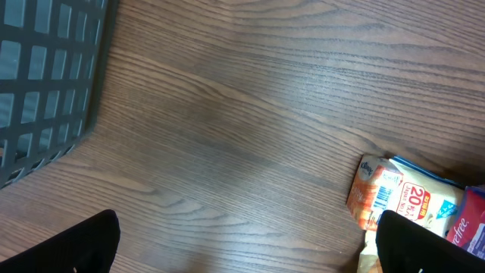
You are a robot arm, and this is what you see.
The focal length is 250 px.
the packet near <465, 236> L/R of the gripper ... right
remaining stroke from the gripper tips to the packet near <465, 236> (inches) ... 4
